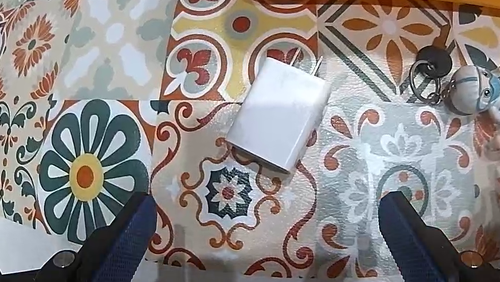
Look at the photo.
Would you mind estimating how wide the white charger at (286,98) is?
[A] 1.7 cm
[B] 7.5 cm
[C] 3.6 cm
[C]
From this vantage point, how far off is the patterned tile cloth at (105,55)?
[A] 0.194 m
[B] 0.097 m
[A]
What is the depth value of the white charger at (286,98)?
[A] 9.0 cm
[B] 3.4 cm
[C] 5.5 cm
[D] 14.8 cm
[D]
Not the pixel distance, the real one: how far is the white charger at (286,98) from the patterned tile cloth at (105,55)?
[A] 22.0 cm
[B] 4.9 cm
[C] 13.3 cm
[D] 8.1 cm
[C]
